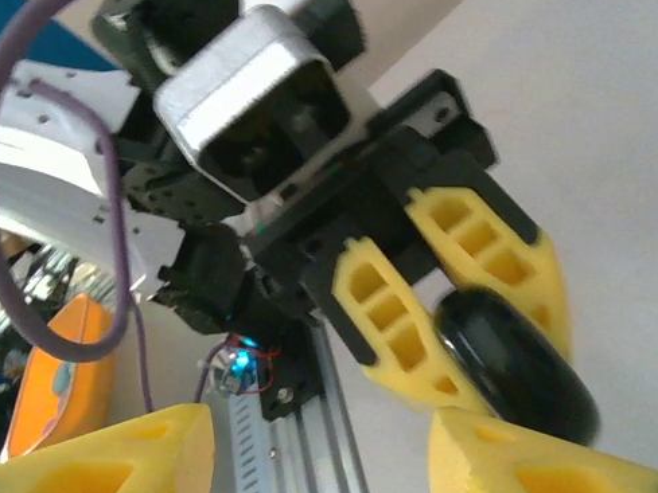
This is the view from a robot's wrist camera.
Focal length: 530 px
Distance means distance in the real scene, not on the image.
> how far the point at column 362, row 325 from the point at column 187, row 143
approximately 7.1 cm
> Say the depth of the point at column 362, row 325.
approximately 15.5 cm
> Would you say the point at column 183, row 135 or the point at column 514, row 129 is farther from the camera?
the point at column 514, row 129
